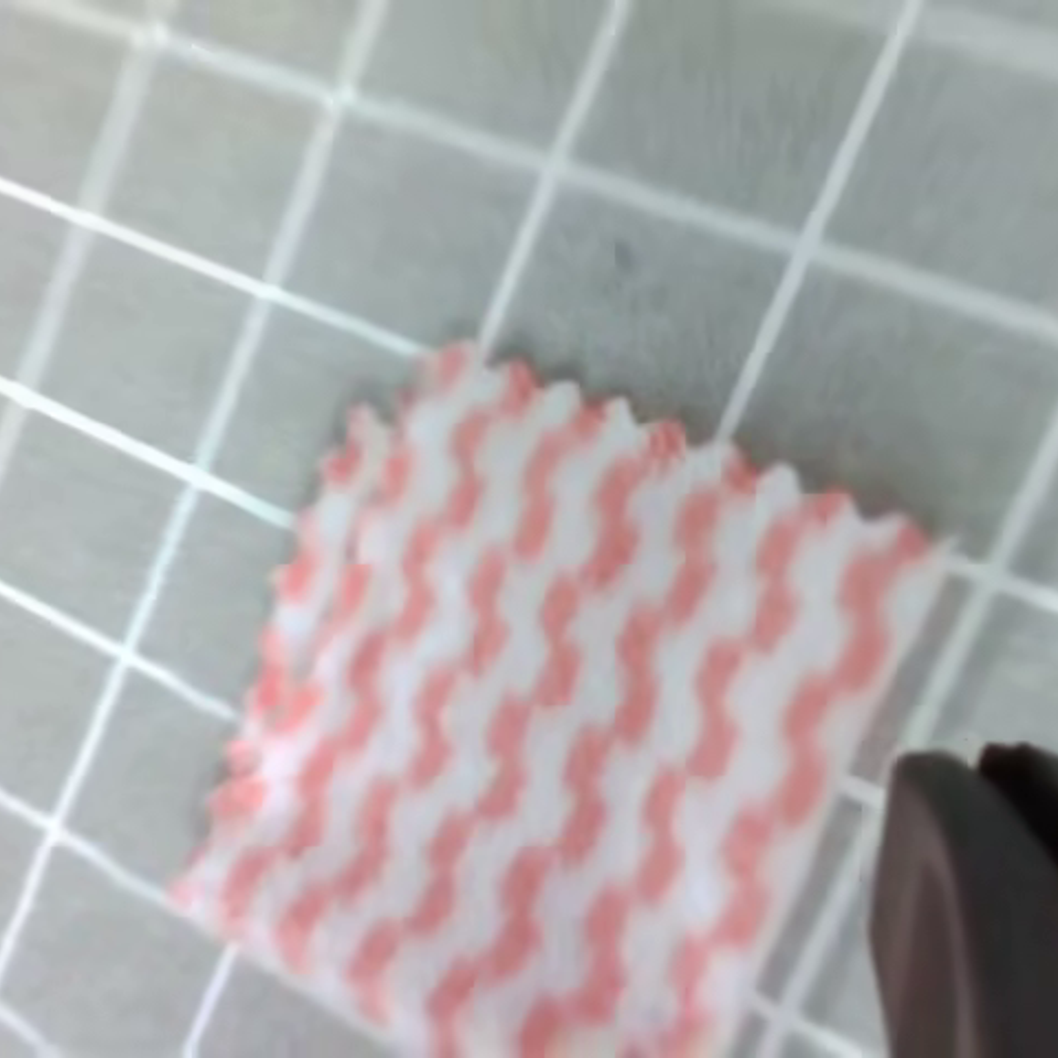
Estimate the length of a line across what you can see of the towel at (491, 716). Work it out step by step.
Real size: about 10.9 cm
Endpoints: (267, 621), (811, 851)
Size in pixels = sqrt((811 - 267)^2 + (851 - 621)^2) = 591 px
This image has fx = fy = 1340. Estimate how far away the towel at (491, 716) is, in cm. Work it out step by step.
Depth = focal length * real size / size in pixels = 1340 * 10.9 / 591 = 24.7 cm
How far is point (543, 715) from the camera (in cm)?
23.5
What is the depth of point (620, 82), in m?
0.238
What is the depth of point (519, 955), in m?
0.234
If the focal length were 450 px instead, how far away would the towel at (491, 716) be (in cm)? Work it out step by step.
Depth = focal length * real size / size in pixels = 450 * 10.9 / 591 = 8.3 cm
